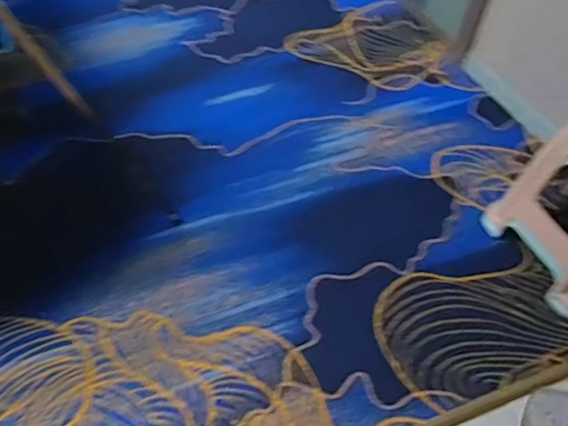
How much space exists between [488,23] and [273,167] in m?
0.93

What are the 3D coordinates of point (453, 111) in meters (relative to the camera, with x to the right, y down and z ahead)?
(0.605, -0.374, 2.074)

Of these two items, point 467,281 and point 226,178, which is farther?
point 226,178

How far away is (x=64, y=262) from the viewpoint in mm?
1649

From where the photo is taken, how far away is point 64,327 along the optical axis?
5.022ft

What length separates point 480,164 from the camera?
1.92m

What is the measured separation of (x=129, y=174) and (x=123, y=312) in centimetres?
44.2

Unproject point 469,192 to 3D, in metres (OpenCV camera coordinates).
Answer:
(0.602, -0.070, 1.908)

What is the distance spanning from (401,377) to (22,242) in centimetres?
117.2

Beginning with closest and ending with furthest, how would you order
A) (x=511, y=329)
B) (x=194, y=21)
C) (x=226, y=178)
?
(x=511, y=329), (x=226, y=178), (x=194, y=21)

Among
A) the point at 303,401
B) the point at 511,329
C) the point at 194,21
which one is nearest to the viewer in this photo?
the point at 303,401

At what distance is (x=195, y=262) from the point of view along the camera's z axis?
1.71 metres

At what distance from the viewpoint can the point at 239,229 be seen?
178.1 centimetres

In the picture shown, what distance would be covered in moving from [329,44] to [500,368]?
1438 mm

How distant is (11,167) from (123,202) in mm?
471

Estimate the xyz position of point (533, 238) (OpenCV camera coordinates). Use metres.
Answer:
(0.674, 0.067, 1.607)

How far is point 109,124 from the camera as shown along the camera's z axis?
185.0 cm

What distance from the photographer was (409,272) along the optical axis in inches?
67.61

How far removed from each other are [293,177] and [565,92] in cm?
94.3

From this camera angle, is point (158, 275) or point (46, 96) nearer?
point (158, 275)

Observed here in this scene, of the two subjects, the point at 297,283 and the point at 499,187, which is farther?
the point at 499,187

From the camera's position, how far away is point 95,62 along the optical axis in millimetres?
2298

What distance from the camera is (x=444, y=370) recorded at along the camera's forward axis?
153.5 centimetres
